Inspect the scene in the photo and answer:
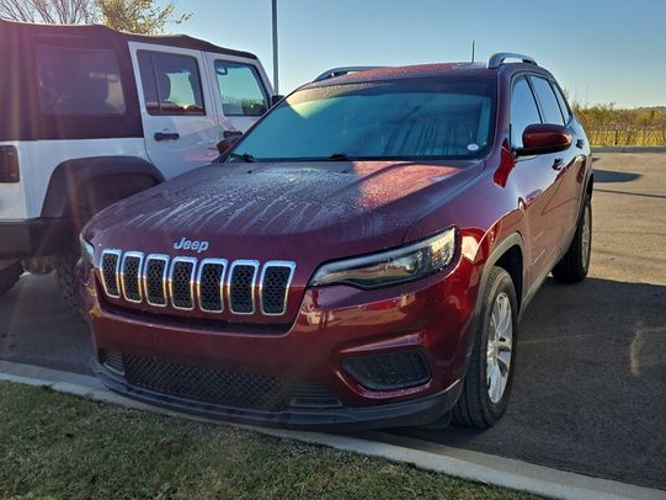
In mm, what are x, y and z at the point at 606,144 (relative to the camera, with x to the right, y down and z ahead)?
(11682, -4493, 28164)

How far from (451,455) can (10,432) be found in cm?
207

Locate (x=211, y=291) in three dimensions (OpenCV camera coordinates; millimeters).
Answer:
(-480, 163, 2545)

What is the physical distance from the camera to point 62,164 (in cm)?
439

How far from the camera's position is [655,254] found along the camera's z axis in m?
6.73

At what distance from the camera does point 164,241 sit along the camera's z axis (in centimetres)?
270

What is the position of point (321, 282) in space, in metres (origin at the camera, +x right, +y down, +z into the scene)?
(-0.04, 0.12, 2.45)

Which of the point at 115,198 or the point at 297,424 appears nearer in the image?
the point at 297,424

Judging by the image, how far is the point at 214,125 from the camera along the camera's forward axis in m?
5.89

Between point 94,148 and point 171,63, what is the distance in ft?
4.04

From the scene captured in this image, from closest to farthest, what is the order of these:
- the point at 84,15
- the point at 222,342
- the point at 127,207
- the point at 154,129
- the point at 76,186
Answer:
the point at 222,342 < the point at 127,207 < the point at 76,186 < the point at 154,129 < the point at 84,15

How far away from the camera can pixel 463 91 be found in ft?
12.4

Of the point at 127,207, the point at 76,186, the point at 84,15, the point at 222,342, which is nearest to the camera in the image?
the point at 222,342

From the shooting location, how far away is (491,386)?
3033 millimetres

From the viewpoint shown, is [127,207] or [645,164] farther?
[645,164]

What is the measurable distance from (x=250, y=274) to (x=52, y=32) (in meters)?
3.11

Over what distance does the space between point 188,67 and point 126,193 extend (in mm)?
1456

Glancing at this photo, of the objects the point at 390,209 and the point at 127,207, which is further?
the point at 127,207

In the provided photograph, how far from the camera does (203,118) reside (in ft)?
19.0

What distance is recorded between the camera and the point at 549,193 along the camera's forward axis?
4002 mm

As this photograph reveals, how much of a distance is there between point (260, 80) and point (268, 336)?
4.70 metres

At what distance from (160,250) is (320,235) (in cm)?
70

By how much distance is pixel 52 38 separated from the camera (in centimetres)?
455
